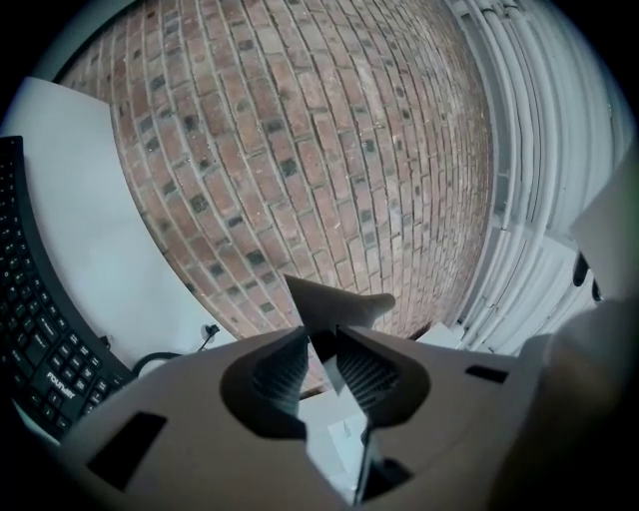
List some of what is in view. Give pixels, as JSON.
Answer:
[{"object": "lamp", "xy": [333, 304]}]

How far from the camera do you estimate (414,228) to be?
1.781 feet

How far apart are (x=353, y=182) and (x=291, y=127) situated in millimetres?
217

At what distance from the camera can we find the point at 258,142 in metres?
0.283

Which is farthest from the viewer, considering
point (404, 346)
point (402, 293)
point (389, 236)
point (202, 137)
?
point (402, 293)

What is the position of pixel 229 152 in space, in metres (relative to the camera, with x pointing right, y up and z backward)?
(-0.205, 0.235, -0.271)

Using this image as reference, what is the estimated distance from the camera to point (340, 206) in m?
0.413

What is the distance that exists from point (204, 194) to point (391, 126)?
551 mm

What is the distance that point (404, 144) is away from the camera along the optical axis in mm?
383

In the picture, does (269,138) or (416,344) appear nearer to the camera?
(416,344)

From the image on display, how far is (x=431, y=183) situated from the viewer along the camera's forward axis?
1.571 ft

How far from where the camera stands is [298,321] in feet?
1.806

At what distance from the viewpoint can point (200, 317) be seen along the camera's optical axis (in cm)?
37.6

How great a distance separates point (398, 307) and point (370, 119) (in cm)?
85.9

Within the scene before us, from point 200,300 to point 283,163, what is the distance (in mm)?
464

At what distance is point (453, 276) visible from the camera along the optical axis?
2.938ft

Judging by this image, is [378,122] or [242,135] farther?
[378,122]

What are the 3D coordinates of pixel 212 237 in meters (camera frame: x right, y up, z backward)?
(-0.274, 0.048, -0.335)
